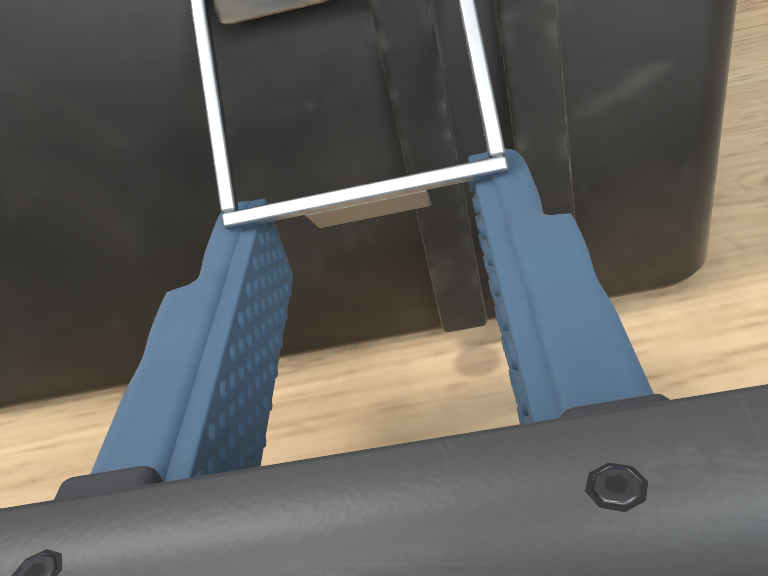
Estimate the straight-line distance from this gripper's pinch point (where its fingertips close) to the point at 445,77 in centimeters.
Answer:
3.5

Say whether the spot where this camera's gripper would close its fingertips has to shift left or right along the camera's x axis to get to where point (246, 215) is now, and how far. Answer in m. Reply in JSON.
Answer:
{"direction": "left", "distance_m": 0.024}

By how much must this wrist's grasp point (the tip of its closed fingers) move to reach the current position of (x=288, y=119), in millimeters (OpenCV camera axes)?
(-20, -23, 12)

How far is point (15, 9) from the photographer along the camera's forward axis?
0.487 ft

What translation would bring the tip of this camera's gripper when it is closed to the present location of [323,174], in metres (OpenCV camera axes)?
(-0.013, -0.012, 0.021)

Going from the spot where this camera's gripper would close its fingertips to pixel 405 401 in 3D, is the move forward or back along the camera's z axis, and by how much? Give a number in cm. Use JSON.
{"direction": "forward", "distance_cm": 3.3}

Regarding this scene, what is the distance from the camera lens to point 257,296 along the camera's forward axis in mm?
130

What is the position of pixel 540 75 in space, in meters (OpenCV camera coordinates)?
(0.033, -0.045, 0.154)

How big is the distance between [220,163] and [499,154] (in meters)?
0.052

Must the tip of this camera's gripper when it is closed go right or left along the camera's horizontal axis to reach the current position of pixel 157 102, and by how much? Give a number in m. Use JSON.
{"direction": "left", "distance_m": 0.048}

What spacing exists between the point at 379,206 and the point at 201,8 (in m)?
0.052

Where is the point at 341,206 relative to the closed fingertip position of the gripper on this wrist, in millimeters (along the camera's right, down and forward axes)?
(-6, -1, -16)

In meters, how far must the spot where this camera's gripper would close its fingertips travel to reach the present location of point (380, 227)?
0.030

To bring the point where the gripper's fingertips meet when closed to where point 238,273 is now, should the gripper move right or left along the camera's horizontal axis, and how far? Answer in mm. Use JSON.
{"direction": "left", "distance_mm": 23}

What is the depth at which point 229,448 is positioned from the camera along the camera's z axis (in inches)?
3.98

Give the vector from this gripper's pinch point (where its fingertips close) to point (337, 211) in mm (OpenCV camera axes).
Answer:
(-7, 0, -13)

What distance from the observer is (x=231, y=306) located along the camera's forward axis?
11.8cm

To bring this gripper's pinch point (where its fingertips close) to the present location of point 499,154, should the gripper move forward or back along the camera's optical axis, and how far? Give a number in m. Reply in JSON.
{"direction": "back", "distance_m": 0.021}

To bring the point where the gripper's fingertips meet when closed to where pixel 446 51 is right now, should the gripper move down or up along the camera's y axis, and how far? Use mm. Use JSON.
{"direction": "up", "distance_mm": 36}
